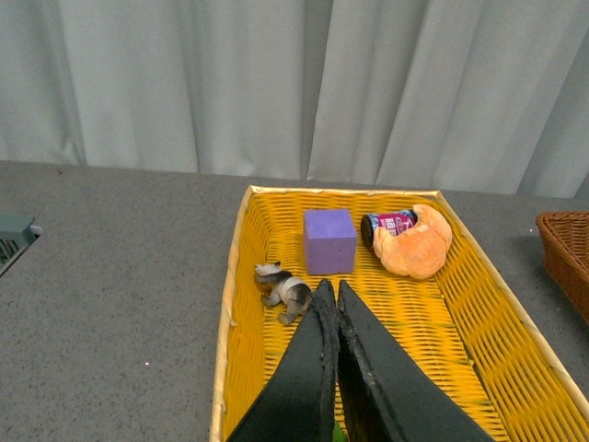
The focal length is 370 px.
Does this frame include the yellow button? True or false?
False.
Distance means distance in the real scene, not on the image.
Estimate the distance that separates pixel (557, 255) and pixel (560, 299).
Roughly 57 millimetres in a straight line.
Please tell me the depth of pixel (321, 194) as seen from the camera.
Close to 522 millimetres.
